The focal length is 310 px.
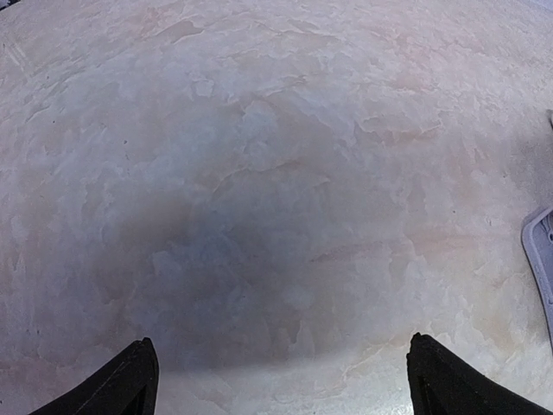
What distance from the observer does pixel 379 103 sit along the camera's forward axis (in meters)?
0.223

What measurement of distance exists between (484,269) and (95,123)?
1.028ft

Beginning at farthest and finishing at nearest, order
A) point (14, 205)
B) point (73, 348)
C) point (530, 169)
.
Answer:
point (530, 169) → point (14, 205) → point (73, 348)

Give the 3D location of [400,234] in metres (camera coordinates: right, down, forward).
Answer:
(0.081, 0.018, 0.190)

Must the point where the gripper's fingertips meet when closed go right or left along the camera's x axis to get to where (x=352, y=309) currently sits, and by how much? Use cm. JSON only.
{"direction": "right", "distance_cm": 4.4}

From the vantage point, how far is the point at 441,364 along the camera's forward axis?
70 mm

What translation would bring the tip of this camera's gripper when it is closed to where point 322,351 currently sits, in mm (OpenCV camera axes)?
(25, 34, 71)

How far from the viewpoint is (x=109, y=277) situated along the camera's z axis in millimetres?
169

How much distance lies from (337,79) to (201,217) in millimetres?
150

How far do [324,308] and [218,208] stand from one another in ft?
0.290

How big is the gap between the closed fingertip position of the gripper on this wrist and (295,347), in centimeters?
7.8

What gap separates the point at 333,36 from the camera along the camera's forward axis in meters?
0.244

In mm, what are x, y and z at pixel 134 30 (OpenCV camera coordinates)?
(-136, -168, 234)

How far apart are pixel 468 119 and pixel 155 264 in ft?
0.900

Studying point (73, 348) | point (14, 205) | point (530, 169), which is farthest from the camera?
point (530, 169)

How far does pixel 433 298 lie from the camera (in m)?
0.178

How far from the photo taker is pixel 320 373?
161mm

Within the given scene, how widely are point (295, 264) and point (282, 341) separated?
0.046 metres

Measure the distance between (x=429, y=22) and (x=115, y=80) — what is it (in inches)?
12.81

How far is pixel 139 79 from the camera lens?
0.706 feet

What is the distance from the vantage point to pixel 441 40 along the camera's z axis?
0.261m

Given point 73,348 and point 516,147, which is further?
point 516,147

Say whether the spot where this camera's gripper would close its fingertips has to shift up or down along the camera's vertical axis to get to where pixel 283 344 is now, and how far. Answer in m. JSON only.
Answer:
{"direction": "down", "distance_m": 0.028}

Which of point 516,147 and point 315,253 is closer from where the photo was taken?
point 315,253

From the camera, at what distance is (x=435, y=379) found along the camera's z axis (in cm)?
7.3

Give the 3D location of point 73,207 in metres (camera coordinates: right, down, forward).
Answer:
(-0.142, 0.000, 0.180)
